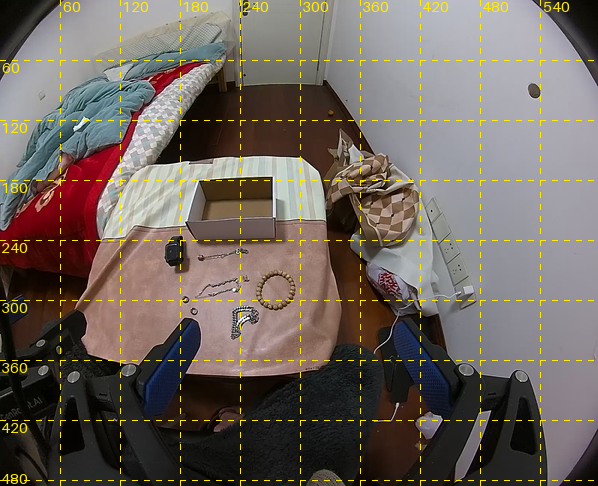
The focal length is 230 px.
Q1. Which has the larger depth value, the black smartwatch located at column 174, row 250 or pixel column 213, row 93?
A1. pixel column 213, row 93

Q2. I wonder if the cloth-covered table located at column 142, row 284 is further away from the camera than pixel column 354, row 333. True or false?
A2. false

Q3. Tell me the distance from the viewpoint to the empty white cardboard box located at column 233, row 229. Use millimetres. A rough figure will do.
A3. 451 millimeters

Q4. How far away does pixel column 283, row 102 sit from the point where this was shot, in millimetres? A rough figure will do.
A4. 1732 millimeters

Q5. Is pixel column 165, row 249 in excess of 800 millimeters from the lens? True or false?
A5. false

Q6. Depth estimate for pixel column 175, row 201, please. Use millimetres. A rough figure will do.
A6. 519 millimeters

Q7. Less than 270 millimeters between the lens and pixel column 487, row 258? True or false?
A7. false

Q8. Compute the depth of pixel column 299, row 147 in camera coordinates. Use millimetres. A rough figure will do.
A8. 1392 millimeters

